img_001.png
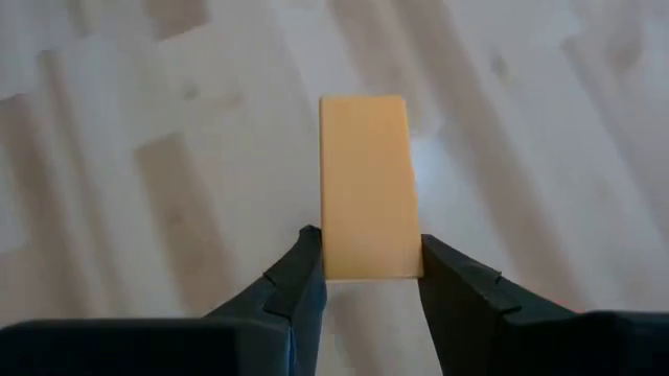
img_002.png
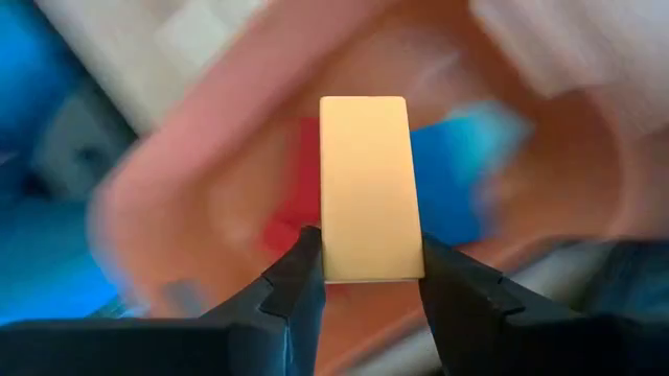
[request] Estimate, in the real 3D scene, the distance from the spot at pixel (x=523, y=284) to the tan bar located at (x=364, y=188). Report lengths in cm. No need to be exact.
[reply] approx. 14 centimetres
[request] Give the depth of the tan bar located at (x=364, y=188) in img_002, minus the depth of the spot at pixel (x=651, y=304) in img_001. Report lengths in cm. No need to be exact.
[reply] -13 centimetres
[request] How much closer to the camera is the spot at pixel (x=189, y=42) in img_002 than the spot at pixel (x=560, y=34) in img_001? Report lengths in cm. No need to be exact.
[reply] 5 centimetres
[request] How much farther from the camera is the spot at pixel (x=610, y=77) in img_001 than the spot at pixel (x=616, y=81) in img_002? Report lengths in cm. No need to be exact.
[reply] 9 centimetres
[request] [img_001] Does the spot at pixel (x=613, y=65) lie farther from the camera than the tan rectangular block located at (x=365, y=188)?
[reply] yes
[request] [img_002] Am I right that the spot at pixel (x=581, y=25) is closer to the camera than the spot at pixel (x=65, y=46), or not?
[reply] yes
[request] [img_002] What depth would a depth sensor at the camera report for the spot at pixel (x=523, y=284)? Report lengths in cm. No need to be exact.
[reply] approx. 19 centimetres
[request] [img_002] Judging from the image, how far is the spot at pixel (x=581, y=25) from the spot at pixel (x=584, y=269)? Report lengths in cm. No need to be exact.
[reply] approx. 13 centimetres
